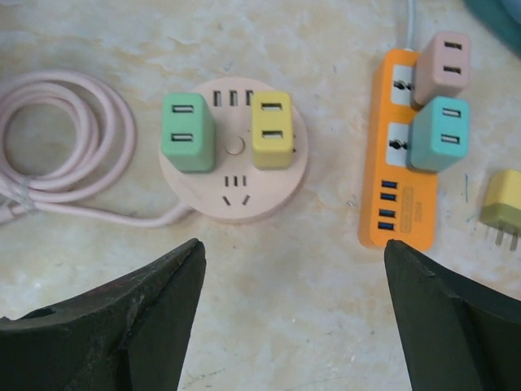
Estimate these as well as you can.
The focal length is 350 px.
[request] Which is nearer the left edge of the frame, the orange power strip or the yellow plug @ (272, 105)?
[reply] The yellow plug.
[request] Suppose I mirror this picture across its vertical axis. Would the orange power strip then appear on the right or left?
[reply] Left.
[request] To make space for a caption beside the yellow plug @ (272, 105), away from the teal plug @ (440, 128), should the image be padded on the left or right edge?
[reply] Left.
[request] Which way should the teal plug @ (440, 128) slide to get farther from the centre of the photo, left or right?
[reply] Right.
